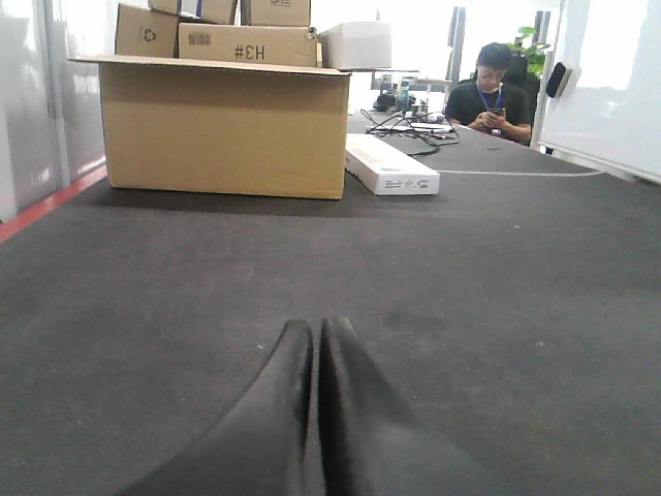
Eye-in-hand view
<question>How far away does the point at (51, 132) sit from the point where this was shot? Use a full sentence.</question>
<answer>In this image, the depth of the point at (51, 132) is roughly 998 mm.</answer>
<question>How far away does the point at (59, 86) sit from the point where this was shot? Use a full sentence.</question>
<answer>In this image, the depth of the point at (59, 86) is roughly 1020 mm.</answer>
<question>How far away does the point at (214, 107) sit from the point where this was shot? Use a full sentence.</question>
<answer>In this image, the depth of the point at (214, 107) is roughly 937 mm.</answer>
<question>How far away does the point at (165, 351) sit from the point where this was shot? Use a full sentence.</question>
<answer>In this image, the depth of the point at (165, 351) is roughly 461 mm.</answer>
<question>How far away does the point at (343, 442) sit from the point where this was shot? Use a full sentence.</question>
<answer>In this image, the depth of the point at (343, 442) is roughly 77 mm.</answer>
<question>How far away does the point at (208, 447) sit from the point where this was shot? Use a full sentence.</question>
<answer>In this image, the depth of the point at (208, 447) is roughly 69 mm.</answer>
